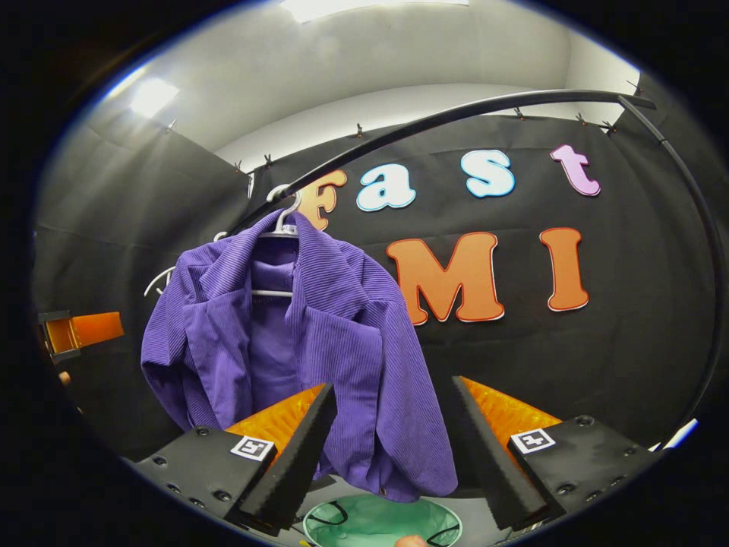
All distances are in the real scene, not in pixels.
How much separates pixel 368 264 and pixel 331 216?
2.169 ft

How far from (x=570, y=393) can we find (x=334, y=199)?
124.6 cm

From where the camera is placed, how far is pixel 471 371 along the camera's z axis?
0.663m

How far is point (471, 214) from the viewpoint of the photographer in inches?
30.07

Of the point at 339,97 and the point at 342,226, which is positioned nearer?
the point at 342,226

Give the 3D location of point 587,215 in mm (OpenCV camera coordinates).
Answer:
(805, -254, 583)

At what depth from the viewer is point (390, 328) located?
0.327 m

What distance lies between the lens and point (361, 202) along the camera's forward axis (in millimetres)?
937

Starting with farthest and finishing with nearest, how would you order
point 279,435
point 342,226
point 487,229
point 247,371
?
point 342,226
point 487,229
point 247,371
point 279,435

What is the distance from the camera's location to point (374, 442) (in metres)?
0.283

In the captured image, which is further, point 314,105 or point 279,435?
point 314,105

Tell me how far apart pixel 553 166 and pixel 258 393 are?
4.096 ft

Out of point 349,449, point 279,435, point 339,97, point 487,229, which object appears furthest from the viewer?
point 339,97

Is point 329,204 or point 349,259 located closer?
point 349,259

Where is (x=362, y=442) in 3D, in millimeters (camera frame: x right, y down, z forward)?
(-10, 275, 271)

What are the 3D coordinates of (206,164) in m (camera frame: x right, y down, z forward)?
(-0.799, -0.609, 0.899)

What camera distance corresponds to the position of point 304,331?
1.029 feet

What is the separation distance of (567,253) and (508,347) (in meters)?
0.411

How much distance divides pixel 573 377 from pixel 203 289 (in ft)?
3.371

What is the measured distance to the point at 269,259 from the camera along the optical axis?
376 millimetres

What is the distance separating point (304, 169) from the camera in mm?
1108

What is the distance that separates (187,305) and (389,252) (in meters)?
0.653

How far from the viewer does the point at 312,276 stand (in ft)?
1.049
